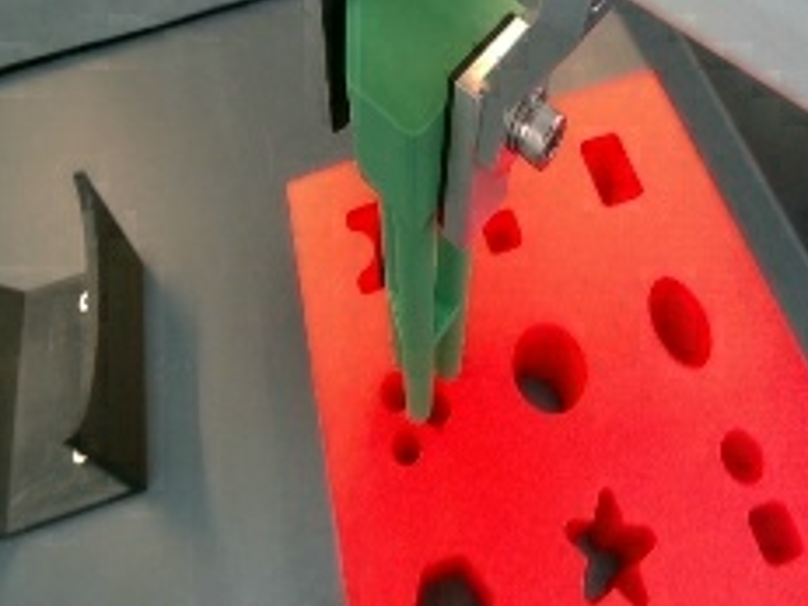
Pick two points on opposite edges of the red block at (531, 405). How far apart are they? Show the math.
Physical span ~ 23.1 cm
Endpoints: (322, 437), (807, 365)
Span in the image = sqrt((807 - 322)**2 + (437 - 365)**2) = 490 px
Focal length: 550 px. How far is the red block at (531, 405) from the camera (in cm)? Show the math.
Depth = focal length * physical span / span in the image = 550 * 23.1 / 490 = 25.9 cm
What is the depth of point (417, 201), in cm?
13.1
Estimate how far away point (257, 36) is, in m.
0.45
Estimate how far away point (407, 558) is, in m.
0.24
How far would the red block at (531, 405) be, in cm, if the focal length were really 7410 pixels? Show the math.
Depth = focal length * physical span / span in the image = 7410 * 23.1 / 490 = 349.3 cm
